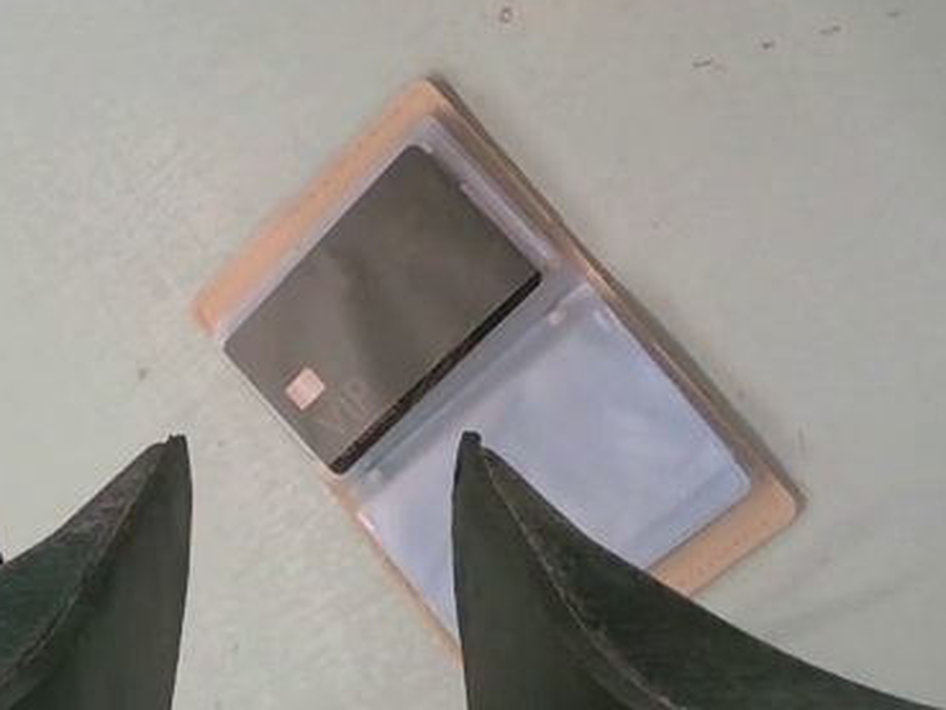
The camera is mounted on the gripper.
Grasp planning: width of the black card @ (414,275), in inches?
2.1 inches

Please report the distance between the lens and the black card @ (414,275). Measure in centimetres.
31.5 centimetres

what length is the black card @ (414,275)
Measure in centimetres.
8.4 centimetres

